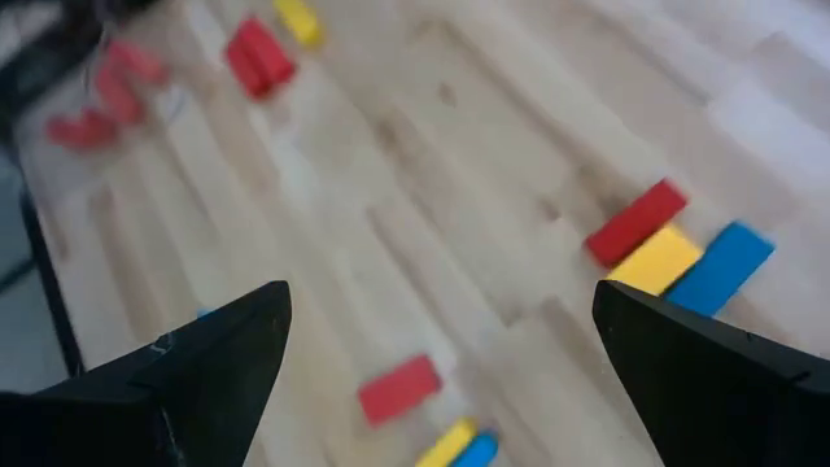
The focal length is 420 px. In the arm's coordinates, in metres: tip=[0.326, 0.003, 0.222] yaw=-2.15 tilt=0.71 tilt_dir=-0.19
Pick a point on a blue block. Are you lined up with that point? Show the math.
Blue block: pixel (739, 251)
Spot straight below the gripper: (522, 336)
Offset right in the image ~ 0.148 m
Offset up in the image ~ 0.054 m
Image right, in the arm's axes = (cos(yaw), sin(yaw)) = (cos(-2.15), sin(-2.15)) = (-0.547, -0.837)
Image up, in the arm's axes = (-sin(yaw), cos(yaw)) = (0.837, -0.547)
Move = offset right * image right + offset up * image up = 0.148 * (-0.547, -0.837) + 0.054 * (0.837, -0.547) = (-0.036, -0.153) m
New position = tip + move = (0.326, 0.003) + (-0.036, -0.153) = (0.290, -0.150) m
Distance to move = sqrt((-0.036)**2 + (-0.153)**2) = 0.157 m
Lined up (within 0.02 m)? 0.157 >= 0.02, so no
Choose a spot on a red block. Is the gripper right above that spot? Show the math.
Red block: pixel (615, 240)
Spot straight below the gripper: (522, 336)
Offset right in the image ~ 0.071 m
Offset up in the image ~ 0.067 m
Image right, in the arm's axes = (cos(yaw), sin(yaw)) = (cos(-2.15), sin(-2.15)) = (-0.547, -0.837)
Image up, in the arm's axes = (-sin(yaw), cos(yaw)) = (0.837, -0.547)
Move = offset right * image right + offset up * image up = 0.071 * (-0.547, -0.837) + 0.067 * (0.837, -0.547) = (0.017, -0.096) m
New position = tip + move = (0.326, 0.003) + (0.017, -0.096) = (0.343, -0.093) m
Distance to move = sqrt(0.017**2 + (-0.096)**2) = 0.097 m
Lined up (within 0.02 m)? 0.097 >= 0.02, so no
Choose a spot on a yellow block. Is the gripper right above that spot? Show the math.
Yellow block: pixel (667, 254)
Spot straight below the gripper: (522, 336)
Offset right in the image ~ 0.100 m
Offset up in the image ~ 0.051 m
Image right, in the arm's axes = (cos(yaw), sin(yaw)) = (cos(-2.15), sin(-2.15)) = (-0.547, -0.837)
Image up, in the arm's axes = (-sin(yaw), cos(yaw)) = (0.837, -0.547)
Move = offset right * image right + offset up * image up = 0.100 * (-0.547, -0.837) + 0.051 * (0.837, -0.547) = (-0.012, -0.112) m
New position = tip + move = (0.326, 0.003) + (-0.012, -0.112) = (0.314, -0.109) m
Distance to move = sqrt((-0.012)**2 + (-0.112)**2) = 0.113 m
Lined up (within 0.02 m)? 0.113 >= 0.02, so no
